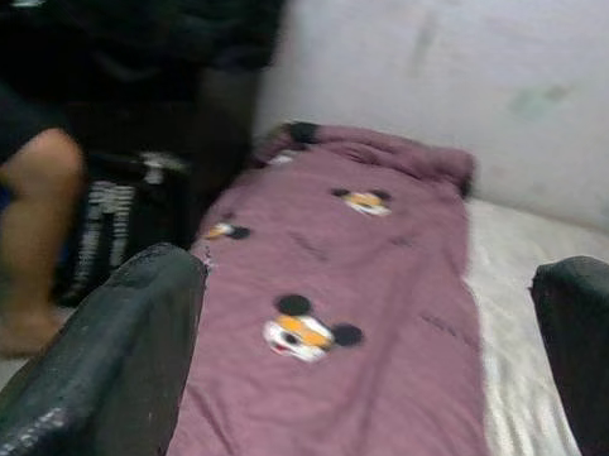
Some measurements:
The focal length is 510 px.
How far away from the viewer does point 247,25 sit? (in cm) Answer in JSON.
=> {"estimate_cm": 99.9}
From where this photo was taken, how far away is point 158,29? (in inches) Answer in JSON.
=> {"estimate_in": 38.3}
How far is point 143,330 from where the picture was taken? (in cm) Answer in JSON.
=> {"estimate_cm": 7.0}
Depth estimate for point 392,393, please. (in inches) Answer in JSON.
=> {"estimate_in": 23.6}
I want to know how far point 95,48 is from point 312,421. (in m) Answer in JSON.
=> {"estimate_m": 0.834}
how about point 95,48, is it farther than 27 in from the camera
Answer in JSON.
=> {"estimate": true}
